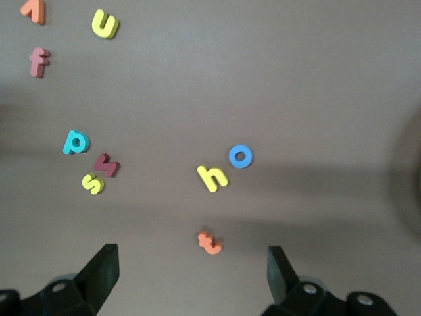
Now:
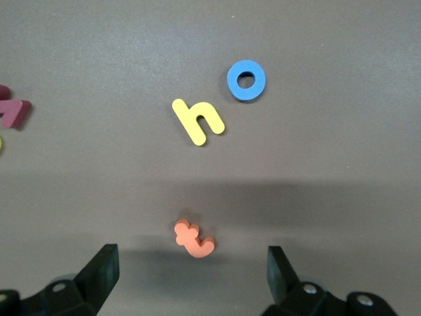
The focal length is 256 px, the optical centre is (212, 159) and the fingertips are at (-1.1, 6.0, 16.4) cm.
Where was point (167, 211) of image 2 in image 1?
[193, 226]
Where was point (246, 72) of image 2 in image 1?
[240, 151]
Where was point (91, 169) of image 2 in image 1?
[150, 201]
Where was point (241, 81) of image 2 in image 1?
[238, 156]
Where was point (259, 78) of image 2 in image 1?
[248, 155]
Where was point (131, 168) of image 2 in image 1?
[173, 202]
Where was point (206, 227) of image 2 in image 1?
[217, 237]
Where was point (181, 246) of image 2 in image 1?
[201, 247]
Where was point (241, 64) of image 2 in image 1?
[237, 147]
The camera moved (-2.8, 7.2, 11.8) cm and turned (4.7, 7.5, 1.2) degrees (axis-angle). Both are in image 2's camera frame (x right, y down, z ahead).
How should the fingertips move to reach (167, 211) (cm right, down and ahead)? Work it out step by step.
In image 1: (193, 226)
Lens distortion: small
Without the rotation = (193, 226) rotated by (-4.7, -7.5, -1.2) degrees = (160, 251)
Shift in y = 251 - 211 = 40 px
Pixels from centre = 251 - 159 = 92 px
Depth = (focal length · move down - pixels from centre · move ahead) / shift = (256 · 7.2 - 92 · 11.8) / 40 = (1843.2 - 1085.6) / 40 = 757.6 / 40 = 18.9 cm
Right of the camera = (x - centre x) · depth / focal length = (167 - 212) · 18.9 / 256 = -3.3 cm
Down from the camera = (y - centre y) · depth / focal length = (211 - 159) · 18.9 / 256 = 3.8 cm
Offset = (right, down, depth) - fingertips = (-3.3, 3.8, 18.9) - (-1.1, 6.0, 16.4) = (-2.2, -2.2, 2.5) cm
Between the fingers? no
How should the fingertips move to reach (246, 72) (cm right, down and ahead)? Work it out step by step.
In image 1: (240, 151)
Lens distortion: small
Without the rotation = (240, 151) rotated by (-4.7, -7.5, -1.2) degrees = (206, 172)
Shift in y = 172 - 72 = 100 px
Pixels from centre = 172 - 159 = 13 px
Depth = (focal length · move down - pixels from centre · move ahead) / shift = (256 · 7.2 - 13 · 11.8) / 100 = (1843.2 - 153.4) / 100 = 1689.8 / 100 = 16.9 cm
Right of the camera = (x - centre x) · depth / focal length = (246 - 212) · 16.9 / 256 = 2.2 cm
Down from the camera = (y - centre y) · depth / focal length = (72 - 159) · 16.9 / 256 = -5.7 cm
Offset = (right, down, depth) - fingertips = (2.2, -5.7, 16.9) - (-1.1, 6.0, 16.4) = (3.3, -11.7, 0.5) cm
Between the fingers? no
